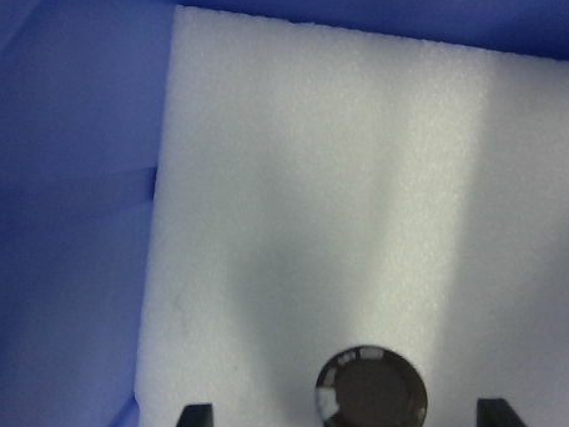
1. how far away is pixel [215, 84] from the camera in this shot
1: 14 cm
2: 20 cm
2: 20 cm
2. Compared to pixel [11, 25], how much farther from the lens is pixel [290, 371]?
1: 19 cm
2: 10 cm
2: 10 cm
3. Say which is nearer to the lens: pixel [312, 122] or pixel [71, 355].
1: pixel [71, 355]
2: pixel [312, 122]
1: pixel [71, 355]
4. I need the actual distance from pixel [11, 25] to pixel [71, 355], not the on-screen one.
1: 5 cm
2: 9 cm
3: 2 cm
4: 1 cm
2: 9 cm
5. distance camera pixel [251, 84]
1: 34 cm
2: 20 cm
2: 20 cm
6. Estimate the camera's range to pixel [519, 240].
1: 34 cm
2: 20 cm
2: 20 cm
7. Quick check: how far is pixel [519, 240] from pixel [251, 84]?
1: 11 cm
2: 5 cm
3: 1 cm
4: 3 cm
1: 11 cm
